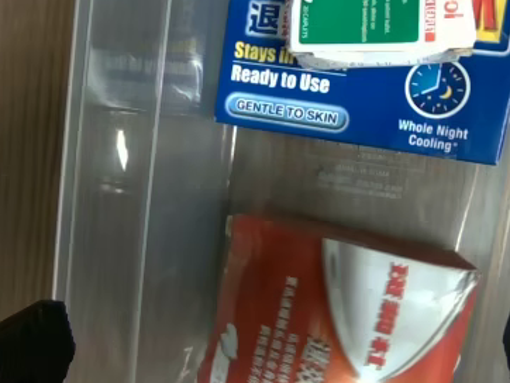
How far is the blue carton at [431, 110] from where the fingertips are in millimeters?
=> That's about 94 millimetres.
